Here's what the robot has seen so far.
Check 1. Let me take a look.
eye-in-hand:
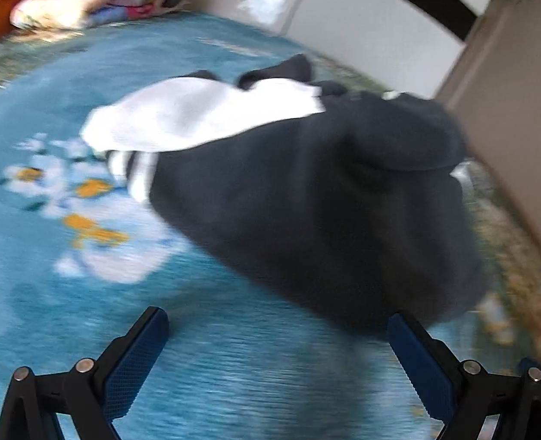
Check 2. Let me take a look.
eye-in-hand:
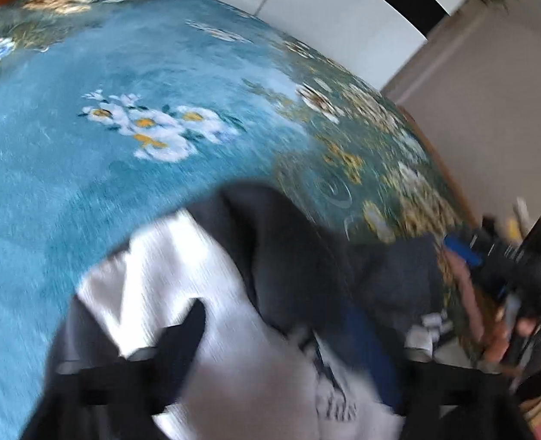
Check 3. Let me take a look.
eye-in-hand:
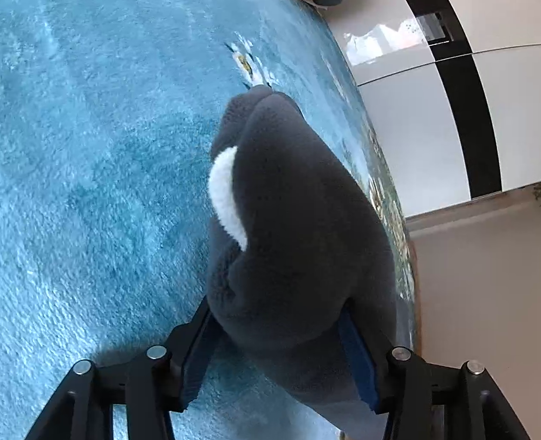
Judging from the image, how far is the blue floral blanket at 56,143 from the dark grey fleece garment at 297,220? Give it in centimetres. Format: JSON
{"estimate_cm": 10.5}

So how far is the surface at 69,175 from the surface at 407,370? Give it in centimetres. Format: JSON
{"estimate_cm": 14.0}

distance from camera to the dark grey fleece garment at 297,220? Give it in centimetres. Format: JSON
{"estimate_cm": 9.1}

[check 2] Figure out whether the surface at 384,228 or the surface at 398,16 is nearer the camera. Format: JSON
{"estimate": "surface at 384,228"}

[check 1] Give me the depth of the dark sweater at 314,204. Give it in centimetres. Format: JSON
{"estimate_cm": 15.0}

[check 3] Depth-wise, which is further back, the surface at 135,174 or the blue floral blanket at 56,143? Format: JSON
{"estimate": "surface at 135,174"}

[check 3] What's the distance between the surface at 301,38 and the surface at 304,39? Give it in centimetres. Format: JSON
{"estimate_cm": 3.2}

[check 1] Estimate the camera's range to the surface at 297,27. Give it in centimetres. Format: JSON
{"estimate_cm": 117.9}

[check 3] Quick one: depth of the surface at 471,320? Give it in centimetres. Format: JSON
{"estimate_cm": 178.5}

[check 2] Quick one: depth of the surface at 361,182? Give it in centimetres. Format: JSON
{"estimate_cm": 49.3}

